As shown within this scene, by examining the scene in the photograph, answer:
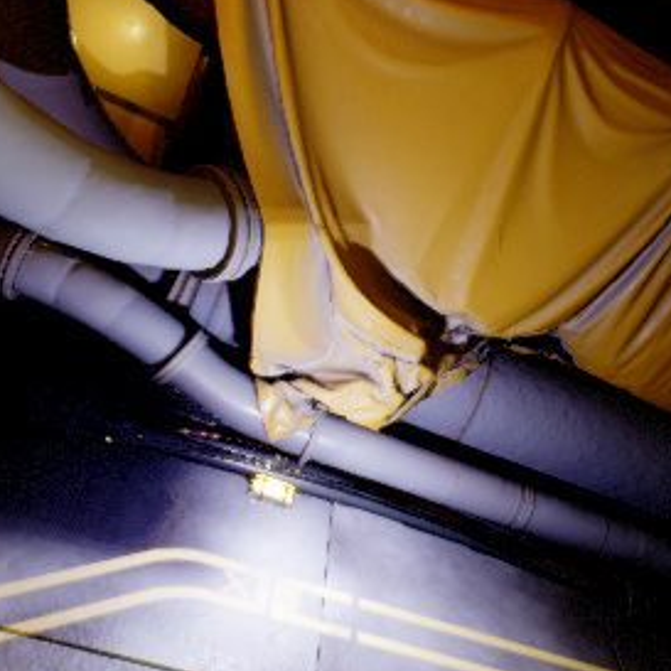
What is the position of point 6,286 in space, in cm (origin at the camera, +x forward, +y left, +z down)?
(359, 130, -19)

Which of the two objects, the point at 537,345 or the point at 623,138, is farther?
the point at 537,345

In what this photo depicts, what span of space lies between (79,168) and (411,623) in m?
2.16

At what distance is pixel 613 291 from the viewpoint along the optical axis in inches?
159

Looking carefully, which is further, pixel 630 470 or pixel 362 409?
pixel 630 470

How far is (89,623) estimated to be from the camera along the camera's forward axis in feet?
9.17

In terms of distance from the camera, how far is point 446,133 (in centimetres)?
357

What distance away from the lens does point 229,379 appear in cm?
380

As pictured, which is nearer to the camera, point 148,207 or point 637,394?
point 148,207

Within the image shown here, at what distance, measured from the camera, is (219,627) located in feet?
9.68

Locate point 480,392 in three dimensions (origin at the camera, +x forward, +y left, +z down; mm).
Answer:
(4202, -805, 310)

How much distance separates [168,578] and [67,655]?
484 mm

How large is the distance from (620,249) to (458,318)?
0.90 m

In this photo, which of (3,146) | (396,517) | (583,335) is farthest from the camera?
(583,335)

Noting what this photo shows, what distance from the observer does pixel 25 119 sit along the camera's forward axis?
9.09 feet

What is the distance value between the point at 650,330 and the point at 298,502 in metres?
2.06

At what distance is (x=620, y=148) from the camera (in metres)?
3.61

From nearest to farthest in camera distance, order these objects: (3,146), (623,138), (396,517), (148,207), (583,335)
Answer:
(3,146)
(148,207)
(623,138)
(396,517)
(583,335)

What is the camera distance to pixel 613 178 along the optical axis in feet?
12.1

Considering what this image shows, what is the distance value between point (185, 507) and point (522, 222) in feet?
6.56

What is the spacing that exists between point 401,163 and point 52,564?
2127mm

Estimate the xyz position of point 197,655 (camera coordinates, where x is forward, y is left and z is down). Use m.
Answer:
(2.81, 0.44, 1.10)

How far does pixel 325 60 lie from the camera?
343 cm
